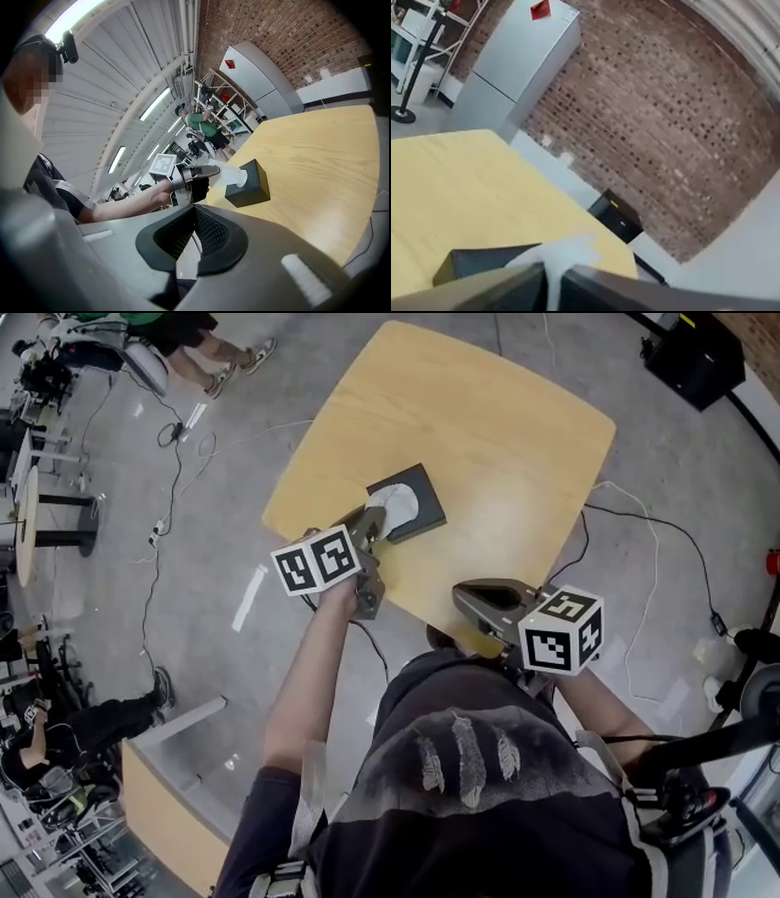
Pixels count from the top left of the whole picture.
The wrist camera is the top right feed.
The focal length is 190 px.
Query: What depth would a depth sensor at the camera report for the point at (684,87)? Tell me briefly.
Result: Roughly 6.0 ft.
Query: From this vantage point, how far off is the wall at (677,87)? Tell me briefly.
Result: Depth: 6.0 ft.
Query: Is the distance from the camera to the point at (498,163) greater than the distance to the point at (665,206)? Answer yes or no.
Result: no
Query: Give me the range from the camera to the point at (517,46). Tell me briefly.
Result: Somewhere near 4.2 ft.
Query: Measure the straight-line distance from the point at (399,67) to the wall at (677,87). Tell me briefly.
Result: Somewhere around 10.1 ft.
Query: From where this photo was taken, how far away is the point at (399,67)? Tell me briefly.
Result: Maybe 4.8 ft.
